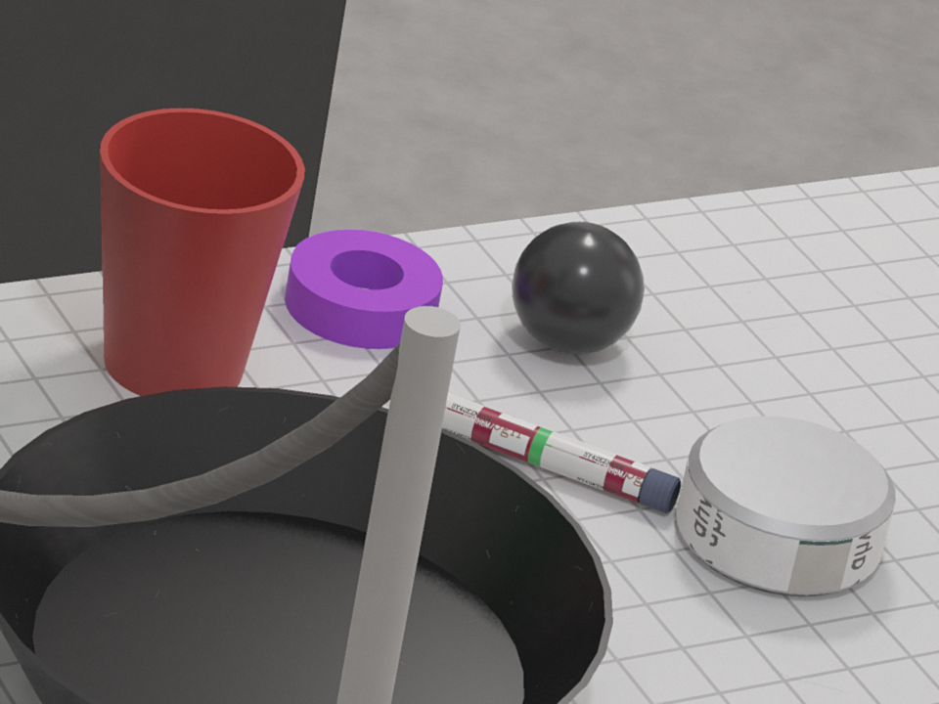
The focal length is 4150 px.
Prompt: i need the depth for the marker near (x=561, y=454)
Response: 1.69 metres.

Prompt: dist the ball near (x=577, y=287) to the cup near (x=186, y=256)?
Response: 0.18 metres.

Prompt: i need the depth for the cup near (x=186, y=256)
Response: 1.65 metres.

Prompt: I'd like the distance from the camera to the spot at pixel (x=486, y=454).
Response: 1.62 metres.

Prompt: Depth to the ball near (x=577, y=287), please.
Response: 1.74 metres.

